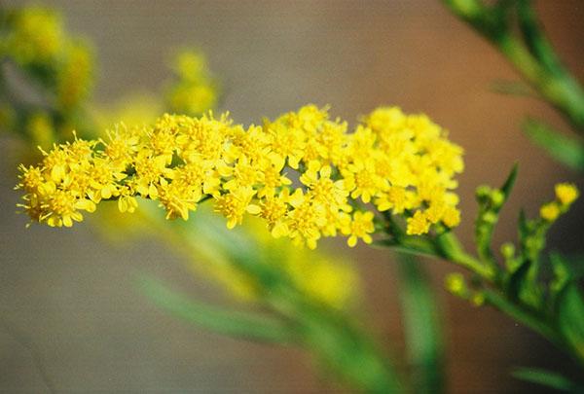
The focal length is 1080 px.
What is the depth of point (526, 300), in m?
0.149
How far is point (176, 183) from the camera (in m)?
0.142
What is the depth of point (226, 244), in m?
0.200
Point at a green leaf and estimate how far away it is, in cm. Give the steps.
Location: (217, 315)
Edge pixels: (143, 290), (295, 340)
Apparent span = √((295 − 143)² + (340 − 290)²) = 160 px
True span ≈ 3.2 cm
Distance from the camera = focal length × true span ÷ apparent span = 1080 × 3.2 ÷ 160 = 21.6 cm
